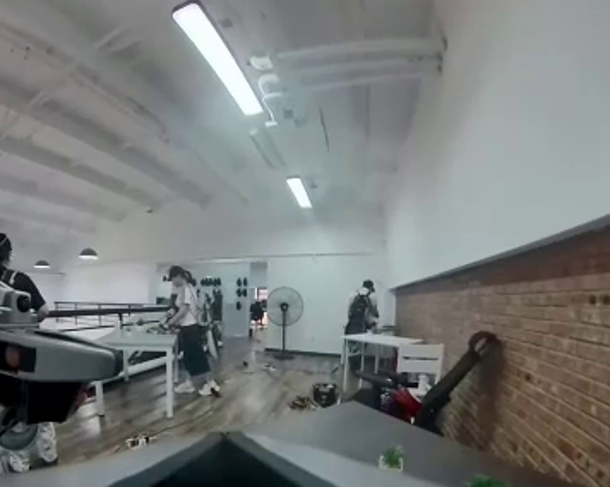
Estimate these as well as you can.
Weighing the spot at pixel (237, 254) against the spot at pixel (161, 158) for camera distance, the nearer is the spot at pixel (161, 158).
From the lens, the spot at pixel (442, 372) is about 2.17 meters away.
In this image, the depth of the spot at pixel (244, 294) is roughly 5.48 meters.
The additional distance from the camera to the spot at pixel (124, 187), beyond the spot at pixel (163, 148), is 0.78 meters.
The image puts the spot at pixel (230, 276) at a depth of 5.61 meters.
